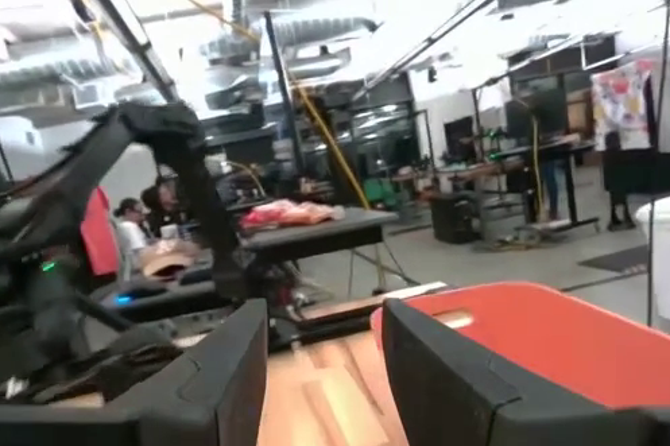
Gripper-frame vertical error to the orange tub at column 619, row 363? Go 164 millimeters down.
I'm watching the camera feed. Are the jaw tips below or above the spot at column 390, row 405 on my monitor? The jaw tips appear above the spot at column 390, row 405 in the photo.
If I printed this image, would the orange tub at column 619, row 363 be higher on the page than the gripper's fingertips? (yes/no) No.
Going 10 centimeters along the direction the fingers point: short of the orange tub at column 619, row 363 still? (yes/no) yes
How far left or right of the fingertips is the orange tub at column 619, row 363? Close to 261 millimeters to the right.
